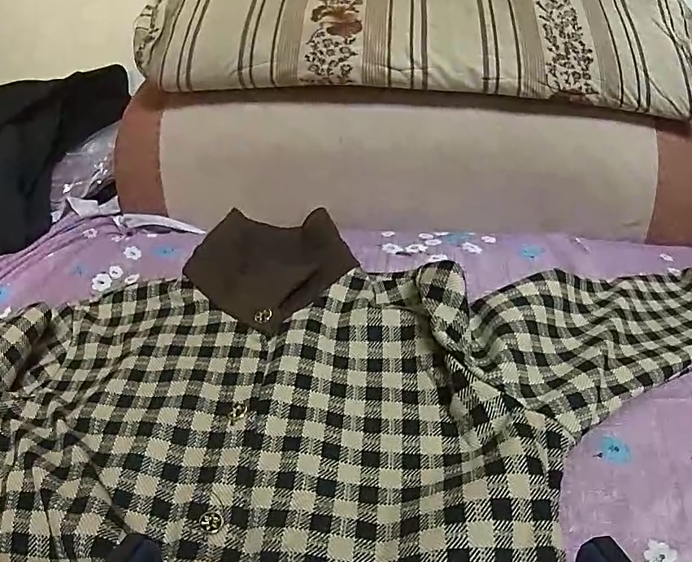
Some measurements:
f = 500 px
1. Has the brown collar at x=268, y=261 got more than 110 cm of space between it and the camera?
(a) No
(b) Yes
a
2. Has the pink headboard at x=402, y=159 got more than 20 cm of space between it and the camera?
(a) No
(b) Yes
b
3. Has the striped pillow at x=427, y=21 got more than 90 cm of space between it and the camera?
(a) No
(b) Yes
a
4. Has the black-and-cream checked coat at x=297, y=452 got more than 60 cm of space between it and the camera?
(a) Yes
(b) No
b
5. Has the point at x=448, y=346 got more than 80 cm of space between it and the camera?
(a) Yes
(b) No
b
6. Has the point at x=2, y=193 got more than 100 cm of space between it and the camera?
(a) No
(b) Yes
a
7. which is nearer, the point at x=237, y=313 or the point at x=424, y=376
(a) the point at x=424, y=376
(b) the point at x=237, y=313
a
